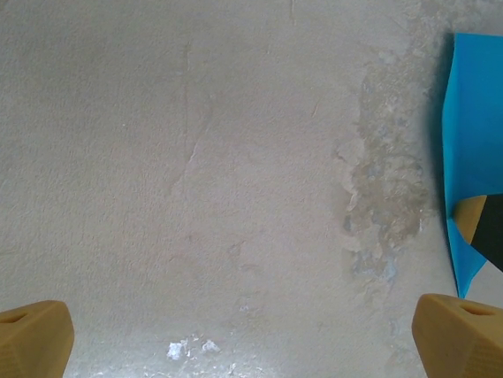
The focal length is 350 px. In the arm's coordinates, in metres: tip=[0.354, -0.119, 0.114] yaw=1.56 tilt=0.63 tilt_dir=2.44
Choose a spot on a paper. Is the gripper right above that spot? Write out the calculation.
Paper: at (482, 118)
Where the gripper would land: (160, 254)
Error right in the image: about 0.246 m
Error up in the image: about 0.093 m
Image right, in the arm's axes = (cos(yaw), sin(yaw)) = (cos(1.56), sin(1.56)) = (0.011, 1.000)
Image up, in the arm's axes = (-sin(yaw), cos(yaw)) = (-1.000, 0.011)
Move = error right * image right + error up * image up = 0.246 * (0.011, 1.000) + 0.093 * (-1.000, 0.011) = (-0.090, 0.247) m
Target = tip + move = (0.354, -0.119) + (-0.090, 0.247) = (0.264, 0.128) m
Distance to move = sqrt((-0.090)^2 + 0.247^2) = 0.263 m
Lined up (within 0.02 m)? 0.263 >= 0.02, so no
